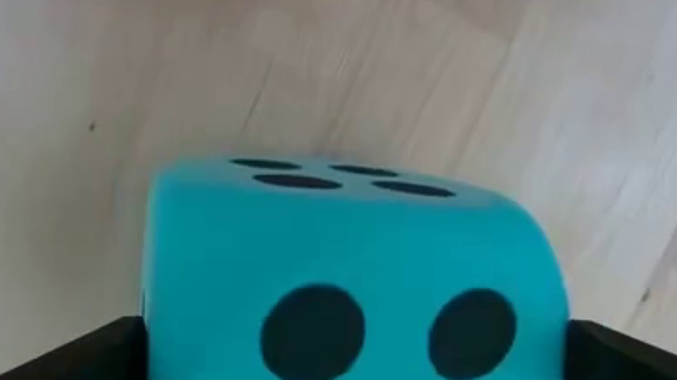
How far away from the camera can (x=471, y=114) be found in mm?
207

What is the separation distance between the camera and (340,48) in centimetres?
18.5

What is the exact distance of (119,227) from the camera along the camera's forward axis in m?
0.167

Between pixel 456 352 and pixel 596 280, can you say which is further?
pixel 596 280

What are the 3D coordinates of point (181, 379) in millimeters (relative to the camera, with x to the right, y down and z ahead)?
(-25, 30, 86)

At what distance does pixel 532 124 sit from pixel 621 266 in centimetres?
7.9

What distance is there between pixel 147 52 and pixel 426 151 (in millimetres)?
97

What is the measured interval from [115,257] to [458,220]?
10.9cm

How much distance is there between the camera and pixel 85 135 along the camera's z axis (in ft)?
0.524

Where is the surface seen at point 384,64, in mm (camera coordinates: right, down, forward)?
(14, -40, 192)

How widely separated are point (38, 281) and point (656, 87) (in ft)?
0.774

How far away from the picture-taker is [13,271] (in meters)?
0.157

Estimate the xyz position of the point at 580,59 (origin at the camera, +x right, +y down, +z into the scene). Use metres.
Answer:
(0.088, -0.047, 0.222)

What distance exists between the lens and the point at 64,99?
0.513 feet

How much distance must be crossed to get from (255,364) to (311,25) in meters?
0.120

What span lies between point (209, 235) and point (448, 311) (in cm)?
4.4

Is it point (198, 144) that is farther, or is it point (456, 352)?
point (198, 144)

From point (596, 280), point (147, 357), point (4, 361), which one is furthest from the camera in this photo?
point (596, 280)

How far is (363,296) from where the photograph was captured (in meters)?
0.097

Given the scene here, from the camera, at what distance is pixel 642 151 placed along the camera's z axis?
24.1cm

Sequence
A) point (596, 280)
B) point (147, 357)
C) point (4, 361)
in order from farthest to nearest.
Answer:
point (596, 280)
point (4, 361)
point (147, 357)

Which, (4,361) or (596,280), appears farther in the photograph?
(596,280)

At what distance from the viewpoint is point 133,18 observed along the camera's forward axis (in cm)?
16.1
